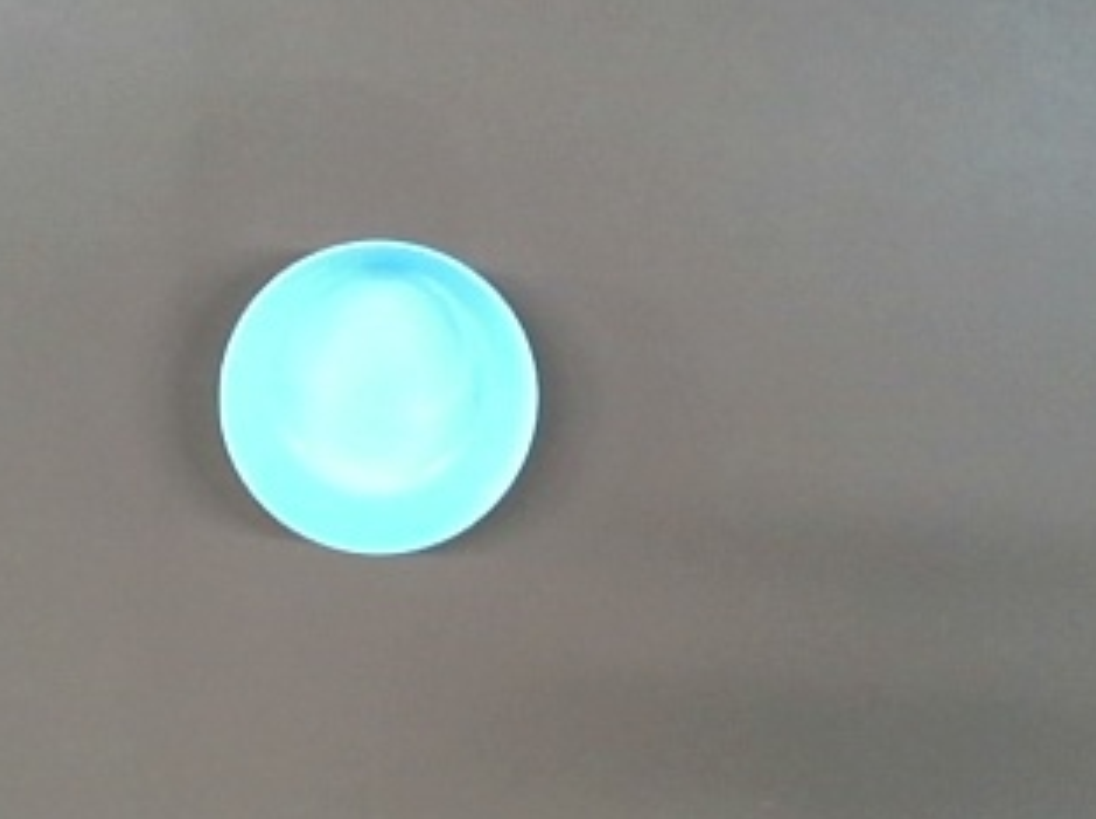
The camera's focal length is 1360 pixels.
**Tell me how wide the blue bowl at x=379, y=397 is. Reply in plain English.**
Around 12.3 centimeters, I'd say.

